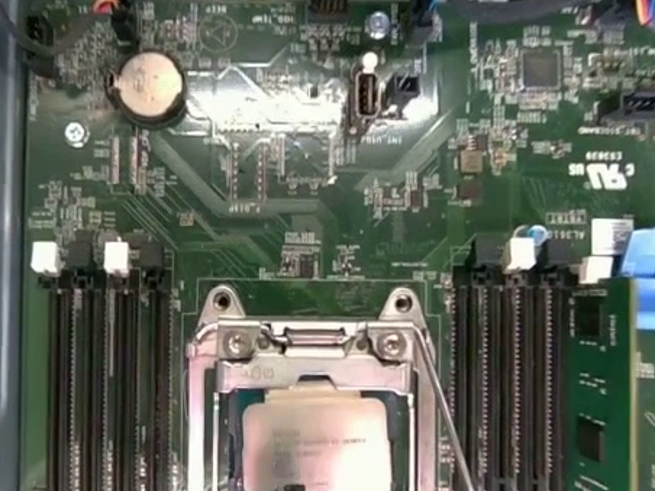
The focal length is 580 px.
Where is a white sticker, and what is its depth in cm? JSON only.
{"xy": [610, 233], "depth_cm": 17.9}
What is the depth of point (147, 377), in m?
0.176
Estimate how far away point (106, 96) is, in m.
0.180
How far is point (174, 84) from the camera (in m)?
0.175
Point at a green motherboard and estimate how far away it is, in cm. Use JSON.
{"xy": [287, 196], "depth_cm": 17.9}
